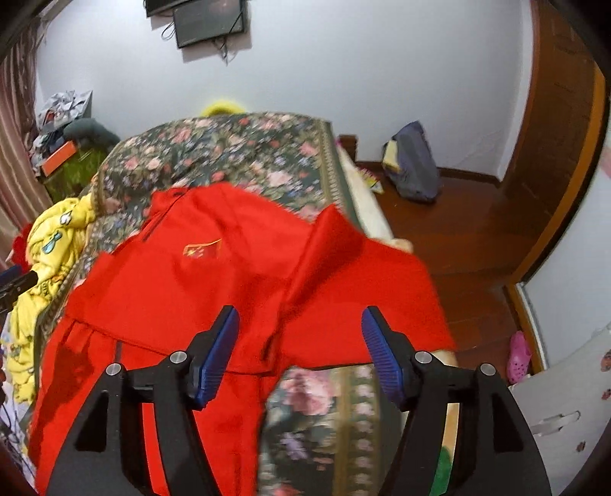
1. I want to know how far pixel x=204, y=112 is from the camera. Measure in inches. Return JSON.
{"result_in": 46}
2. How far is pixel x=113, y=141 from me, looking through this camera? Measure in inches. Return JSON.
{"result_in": 45}
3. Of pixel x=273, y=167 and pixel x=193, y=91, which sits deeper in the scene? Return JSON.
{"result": "pixel x=193, y=91"}
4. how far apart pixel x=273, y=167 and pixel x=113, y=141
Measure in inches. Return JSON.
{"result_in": 61}
